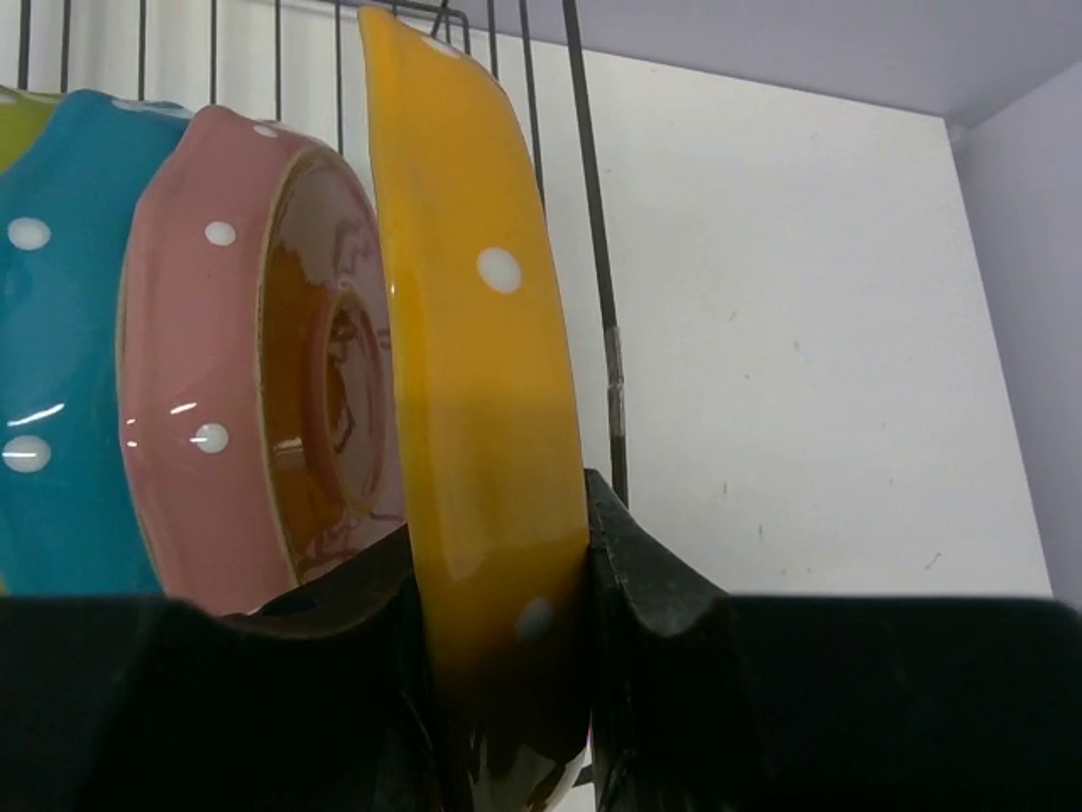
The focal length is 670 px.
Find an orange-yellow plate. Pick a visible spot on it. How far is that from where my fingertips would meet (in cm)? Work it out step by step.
Where the fingertips would meet: at (530, 485), depth: about 14.9 cm
Orange-yellow plate: at (482, 389), depth: about 9.0 cm
Ahead = object depth - fingertip depth = 9.0 - 14.9 = -5.9 cm
Right of the fingertips: about -0.4 cm
Down from the fingertips: about -2.0 cm
Distance = sqrt(ahead^2 + right^2 + down^2) = sqrt((-5.9)^2 + (-0.4)^2 + (-2.0)^2) = 6.2 cm
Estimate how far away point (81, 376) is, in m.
0.138
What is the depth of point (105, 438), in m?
0.140
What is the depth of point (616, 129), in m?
0.435
